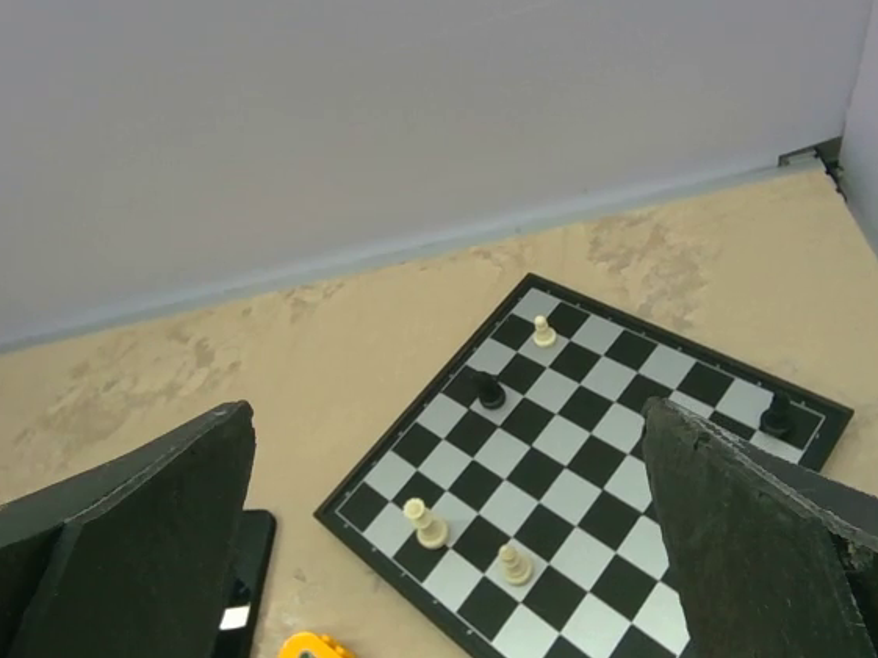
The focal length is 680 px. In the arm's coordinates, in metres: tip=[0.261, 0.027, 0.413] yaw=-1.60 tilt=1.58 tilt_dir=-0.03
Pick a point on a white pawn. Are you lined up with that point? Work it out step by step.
White pawn: pixel (429, 527)
Where the gripper would land if lowered vertically: below the picture
Gap right in the picture ~ -0.118 m
Gap up in the picture ~ 0.174 m
Picture right, in the arm's axes = (cos(yaw), sin(yaw)) = (cos(-1.60), sin(-1.60)) = (-0.029, -1.000)
Picture up, in the arm's axes = (-sin(yaw), cos(yaw)) = (1.000, -0.029)
Move = gap right * picture right + gap up * picture up = -0.118 * (-0.029, -1.000) + 0.174 * (1.000, -0.029) = (0.177, 0.113) m
Target = tip + move = (0.261, 0.027) + (0.177, 0.113) = (0.438, 0.140) m
Length of the move = sqrt(0.177**2 + 0.113**2) = 0.210 m
Lined up (within 0.02 m)? 0.210 >= 0.02, so no
